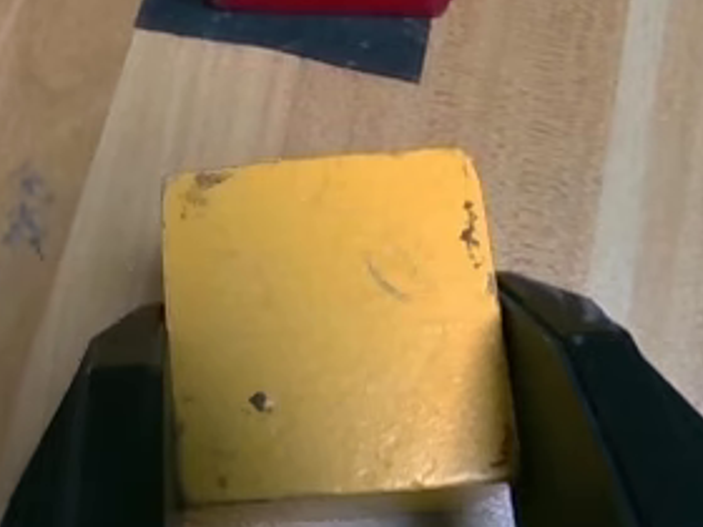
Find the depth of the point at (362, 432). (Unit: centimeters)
11.7 centimeters

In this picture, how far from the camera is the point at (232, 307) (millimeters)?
119 millimeters

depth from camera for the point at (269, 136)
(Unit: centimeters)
16.0 centimeters

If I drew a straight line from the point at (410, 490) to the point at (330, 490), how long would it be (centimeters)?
1.0 centimeters

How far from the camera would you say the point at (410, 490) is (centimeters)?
11.7 centimeters

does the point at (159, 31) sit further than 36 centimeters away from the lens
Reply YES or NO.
NO

